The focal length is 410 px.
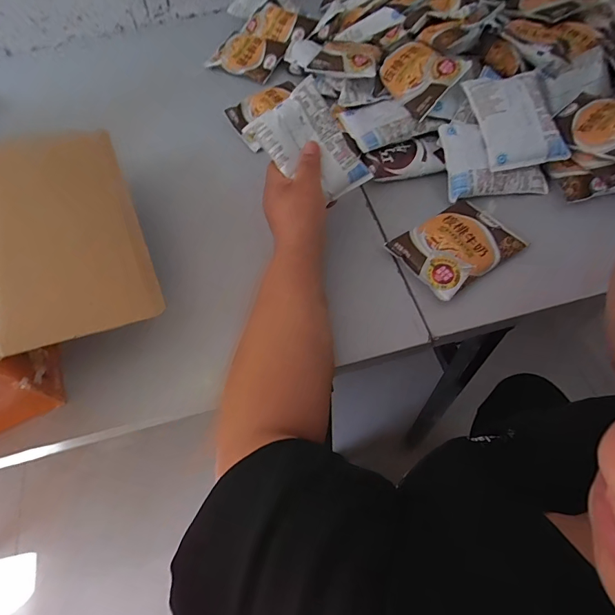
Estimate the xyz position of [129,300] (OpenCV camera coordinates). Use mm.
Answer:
(-163, -7, 375)

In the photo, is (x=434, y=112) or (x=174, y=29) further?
(x=174, y=29)

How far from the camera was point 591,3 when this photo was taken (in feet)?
1.89

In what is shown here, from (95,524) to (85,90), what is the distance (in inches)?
41.22

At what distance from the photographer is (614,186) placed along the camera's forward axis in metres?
0.48

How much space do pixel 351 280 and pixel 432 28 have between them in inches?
14.38

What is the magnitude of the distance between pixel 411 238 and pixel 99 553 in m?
1.14

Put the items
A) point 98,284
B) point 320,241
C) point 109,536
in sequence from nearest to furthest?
point 98,284, point 320,241, point 109,536

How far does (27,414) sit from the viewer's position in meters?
0.40

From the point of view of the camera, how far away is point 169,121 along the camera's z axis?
31.25 inches

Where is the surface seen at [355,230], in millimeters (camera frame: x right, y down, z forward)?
(69, -110, 584)

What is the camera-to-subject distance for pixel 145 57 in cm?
83.0

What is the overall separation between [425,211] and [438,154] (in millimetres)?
79

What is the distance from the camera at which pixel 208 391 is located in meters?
0.43

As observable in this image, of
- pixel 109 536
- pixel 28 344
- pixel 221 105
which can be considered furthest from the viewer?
pixel 109 536

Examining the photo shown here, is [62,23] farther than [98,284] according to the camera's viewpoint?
Yes

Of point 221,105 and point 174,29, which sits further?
point 174,29

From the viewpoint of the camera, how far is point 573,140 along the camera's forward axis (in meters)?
0.49

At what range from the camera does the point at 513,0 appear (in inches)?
24.48

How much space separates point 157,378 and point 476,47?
23.55 inches

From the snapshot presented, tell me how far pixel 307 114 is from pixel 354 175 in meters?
0.08

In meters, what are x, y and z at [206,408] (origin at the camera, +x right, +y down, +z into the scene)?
(-0.106, 0.106, 0.429)

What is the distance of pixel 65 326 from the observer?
0.35m
